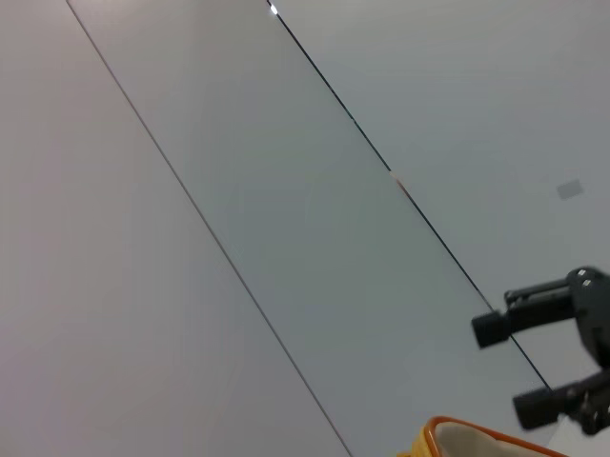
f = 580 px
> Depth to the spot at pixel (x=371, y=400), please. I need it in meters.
Approx. 0.649 m
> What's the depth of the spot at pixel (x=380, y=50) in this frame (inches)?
Approx. 32.0 in
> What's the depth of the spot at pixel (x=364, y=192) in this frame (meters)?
Approx. 0.798 m
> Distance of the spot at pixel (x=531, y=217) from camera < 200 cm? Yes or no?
Yes
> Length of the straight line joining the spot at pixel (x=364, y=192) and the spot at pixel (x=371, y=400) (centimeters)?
Approx. 28.4 cm
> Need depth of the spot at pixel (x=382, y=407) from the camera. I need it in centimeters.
Approx. 65.3 cm
